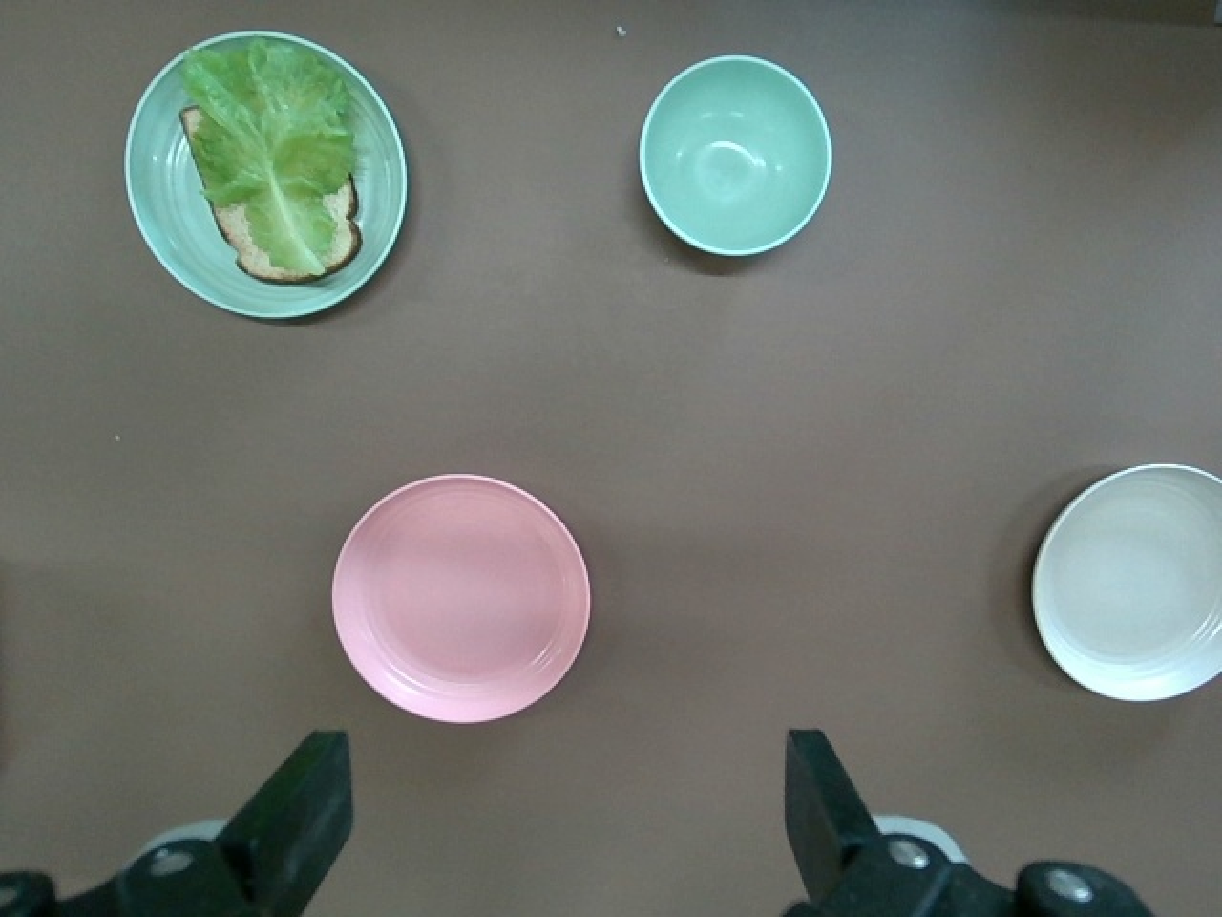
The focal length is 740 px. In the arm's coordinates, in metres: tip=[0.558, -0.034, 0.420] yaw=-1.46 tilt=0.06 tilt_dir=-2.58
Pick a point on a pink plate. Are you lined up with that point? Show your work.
Pink plate: at (461, 591)
Spot straight below the gripper: (589, 467)
Gap right in the picture ≈ -0.105 m
Gap up in the picture ≈ -0.098 m
Picture right, in the arm's axes = (cos(yaw), sin(yaw)) = (cos(-1.46), sin(-1.46)) = (0.111, -0.994)
Picture up, in the arm's axes = (-sin(yaw), cos(yaw)) = (0.994, 0.111)
Move = gap right × picture right + gap up × picture up = -0.105 × (0.111, -0.994) + (-0.098) × (0.994, 0.111) = (-0.109, 0.093) m
Goal = tip + move = (0.558, -0.034) + (-0.109, 0.093) = (0.449, 0.059) m
Distance to move = √((-0.109)² + 0.093²) = 0.143 m
Lined up (within 0.02 m)? 0.143 ≥ 0.02, so no
